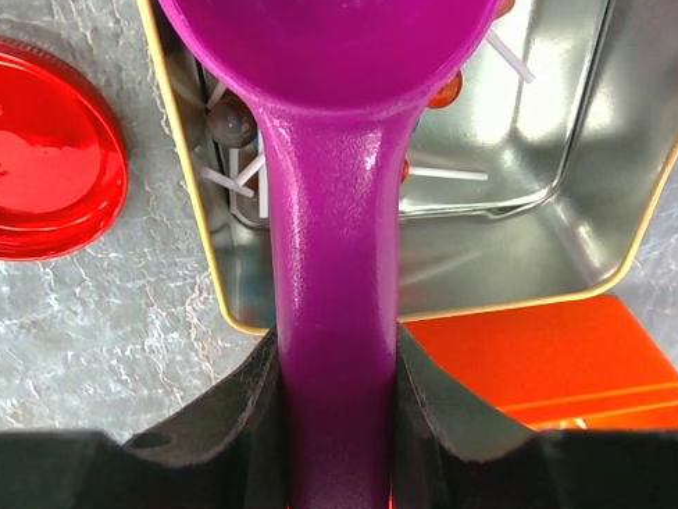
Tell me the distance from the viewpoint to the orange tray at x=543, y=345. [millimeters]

I'd estimate 229 mm.

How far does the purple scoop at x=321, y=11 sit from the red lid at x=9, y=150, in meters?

Looks like 0.11 m.

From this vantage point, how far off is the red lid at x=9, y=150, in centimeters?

Its depth is about 15 cm.

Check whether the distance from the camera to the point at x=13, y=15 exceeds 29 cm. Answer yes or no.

no

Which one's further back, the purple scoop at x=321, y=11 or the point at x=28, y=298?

The point at x=28, y=298.

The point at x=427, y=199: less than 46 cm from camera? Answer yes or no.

yes

